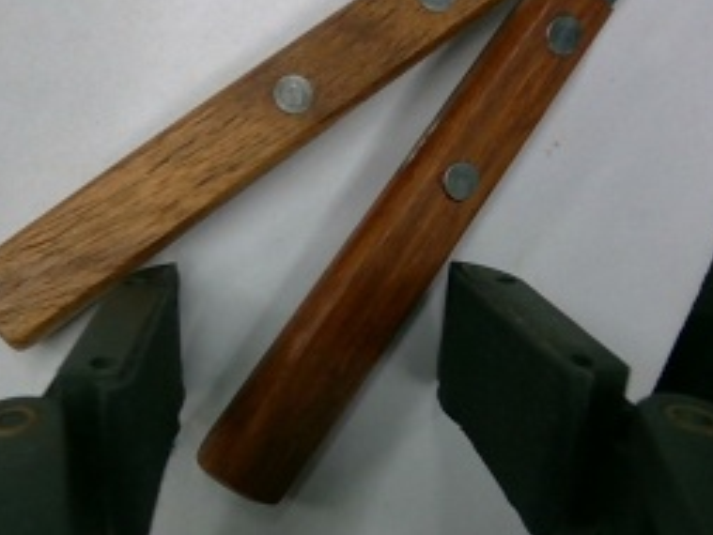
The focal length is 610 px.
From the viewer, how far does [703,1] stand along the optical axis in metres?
0.116

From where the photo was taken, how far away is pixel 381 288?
0.328 ft

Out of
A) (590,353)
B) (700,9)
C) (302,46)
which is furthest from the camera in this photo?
(700,9)

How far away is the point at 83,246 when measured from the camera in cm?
9.3

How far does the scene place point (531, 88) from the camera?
0.338 ft

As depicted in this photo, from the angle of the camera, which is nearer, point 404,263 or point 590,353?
point 590,353

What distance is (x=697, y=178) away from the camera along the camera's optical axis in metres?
0.117

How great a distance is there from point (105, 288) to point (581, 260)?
8.1cm

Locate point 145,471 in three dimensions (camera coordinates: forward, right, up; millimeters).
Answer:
(69, -25, -24)

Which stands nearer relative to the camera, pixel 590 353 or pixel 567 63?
pixel 590 353

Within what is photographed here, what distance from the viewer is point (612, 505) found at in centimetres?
7.0

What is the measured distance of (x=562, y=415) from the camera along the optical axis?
70 millimetres

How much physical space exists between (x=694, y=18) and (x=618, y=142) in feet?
0.082

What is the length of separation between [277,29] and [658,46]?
66 mm

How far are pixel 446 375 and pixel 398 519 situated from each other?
3.1 cm

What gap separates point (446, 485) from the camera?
11.2 centimetres

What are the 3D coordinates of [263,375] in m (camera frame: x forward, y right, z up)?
(0.099, -0.015, -0.018)

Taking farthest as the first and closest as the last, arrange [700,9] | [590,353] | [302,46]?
1. [700,9]
2. [302,46]
3. [590,353]

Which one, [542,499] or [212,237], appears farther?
[212,237]

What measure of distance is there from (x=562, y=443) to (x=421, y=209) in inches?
1.70

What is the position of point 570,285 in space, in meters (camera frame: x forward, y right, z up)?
(0.114, 0.037, -0.003)

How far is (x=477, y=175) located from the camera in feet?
0.335

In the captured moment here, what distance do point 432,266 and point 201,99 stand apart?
4.8 cm
